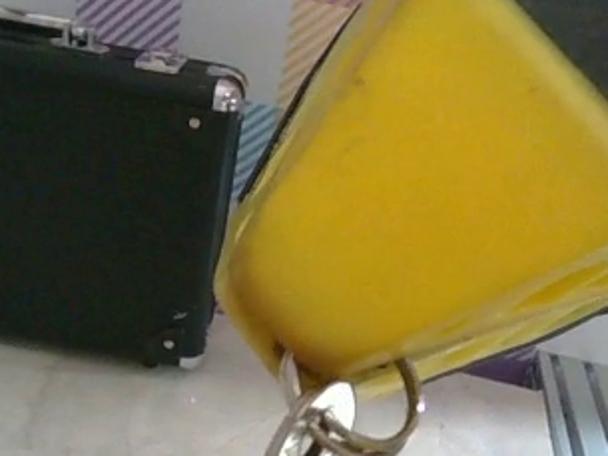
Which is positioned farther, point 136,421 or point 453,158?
point 136,421

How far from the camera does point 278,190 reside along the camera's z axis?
73 mm

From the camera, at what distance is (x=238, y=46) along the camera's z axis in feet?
2.10

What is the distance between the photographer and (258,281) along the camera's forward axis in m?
0.07

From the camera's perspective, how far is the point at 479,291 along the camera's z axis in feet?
0.23

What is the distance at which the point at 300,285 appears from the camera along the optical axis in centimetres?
7.2

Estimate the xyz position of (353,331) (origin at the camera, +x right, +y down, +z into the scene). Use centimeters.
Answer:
(0.5, 0.9, 7.1)

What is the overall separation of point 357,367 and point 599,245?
24 millimetres

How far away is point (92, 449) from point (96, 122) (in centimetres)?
20.0

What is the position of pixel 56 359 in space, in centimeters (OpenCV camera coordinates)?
(-17.6, 9.4, 55.2)

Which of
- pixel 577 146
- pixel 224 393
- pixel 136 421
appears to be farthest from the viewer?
pixel 224 393

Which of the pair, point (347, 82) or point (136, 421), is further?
point (136, 421)

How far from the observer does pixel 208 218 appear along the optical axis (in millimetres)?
503

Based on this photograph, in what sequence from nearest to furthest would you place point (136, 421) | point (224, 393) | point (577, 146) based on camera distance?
point (577, 146) < point (136, 421) < point (224, 393)

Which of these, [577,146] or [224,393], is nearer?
[577,146]

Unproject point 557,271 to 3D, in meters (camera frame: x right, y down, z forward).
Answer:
(0.023, 0.004, 0.071)

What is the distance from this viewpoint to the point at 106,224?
50.6 cm

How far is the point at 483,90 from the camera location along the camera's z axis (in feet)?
0.23

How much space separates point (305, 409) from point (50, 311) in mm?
500

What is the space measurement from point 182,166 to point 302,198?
42.4cm

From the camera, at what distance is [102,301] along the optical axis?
1.741ft

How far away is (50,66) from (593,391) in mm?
483
